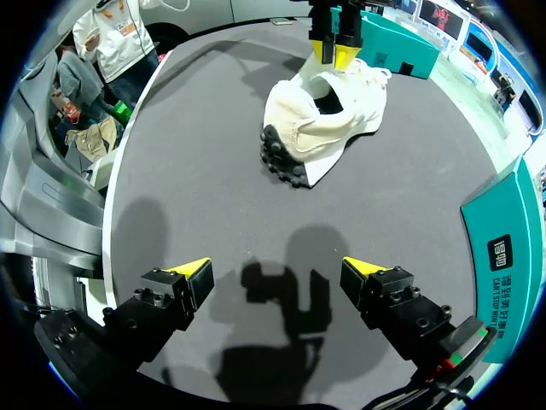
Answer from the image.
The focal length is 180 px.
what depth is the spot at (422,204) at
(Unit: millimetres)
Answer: 205 millimetres.
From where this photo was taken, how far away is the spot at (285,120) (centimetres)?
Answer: 18.6 centimetres.
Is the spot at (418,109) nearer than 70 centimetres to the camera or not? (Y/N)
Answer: Y.
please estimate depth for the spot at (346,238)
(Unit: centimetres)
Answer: 19.8 centimetres.
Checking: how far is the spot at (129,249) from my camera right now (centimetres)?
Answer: 20.4 centimetres.
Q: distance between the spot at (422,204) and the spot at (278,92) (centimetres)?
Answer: 25.2 centimetres.
